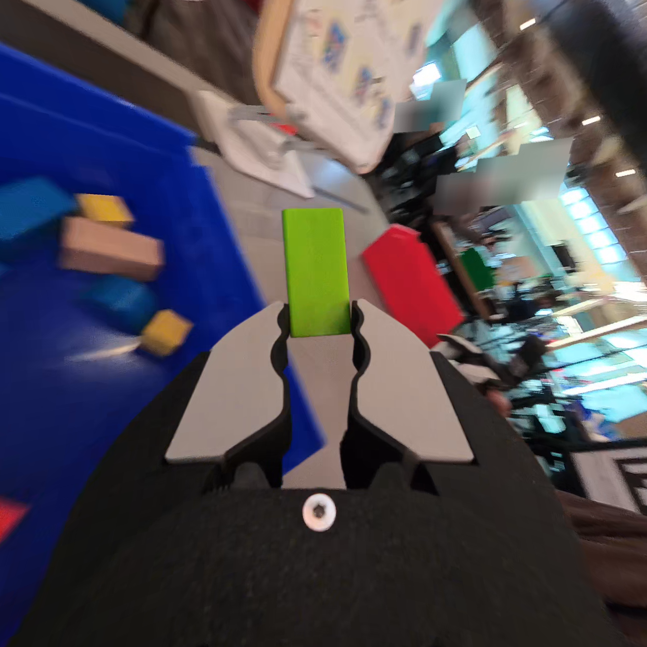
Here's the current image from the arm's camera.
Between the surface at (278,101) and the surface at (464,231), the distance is 2.286 metres.
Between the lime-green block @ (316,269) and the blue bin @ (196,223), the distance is 0.160 metres.
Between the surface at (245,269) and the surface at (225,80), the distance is 2.591 metres.
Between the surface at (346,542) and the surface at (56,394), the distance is 0.223 metres.
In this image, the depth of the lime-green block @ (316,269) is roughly 0.126 metres.
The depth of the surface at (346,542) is 0.045 metres.
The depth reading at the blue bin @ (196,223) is 0.231 metres.
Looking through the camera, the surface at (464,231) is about 2.226 metres away.
